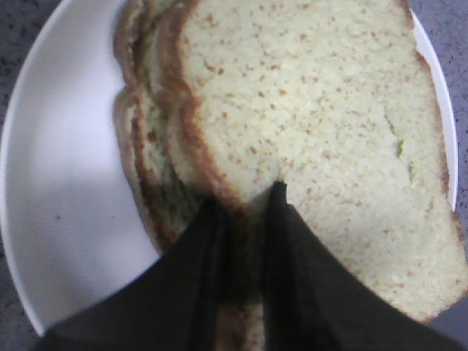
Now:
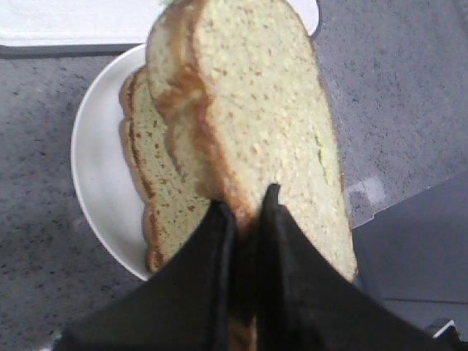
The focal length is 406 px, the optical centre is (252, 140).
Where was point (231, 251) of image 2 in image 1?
on the gripper
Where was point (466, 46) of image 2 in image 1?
out of view
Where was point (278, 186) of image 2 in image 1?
moved
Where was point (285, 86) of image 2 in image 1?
moved
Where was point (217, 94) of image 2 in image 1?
moved
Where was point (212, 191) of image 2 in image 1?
moved
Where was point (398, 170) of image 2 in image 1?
out of view
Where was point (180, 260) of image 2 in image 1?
on the gripper
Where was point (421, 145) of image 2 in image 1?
out of view
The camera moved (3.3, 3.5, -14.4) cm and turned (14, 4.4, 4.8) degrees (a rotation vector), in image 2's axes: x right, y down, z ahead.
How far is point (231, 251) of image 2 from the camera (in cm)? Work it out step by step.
In image 1: it moves with the camera, so can't triangulate
Depth by eye ≈ 10.2 cm
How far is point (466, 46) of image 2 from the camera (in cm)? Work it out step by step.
In image 1: out of view, so can't triangulate
Depth by eye ≈ 57.1 cm
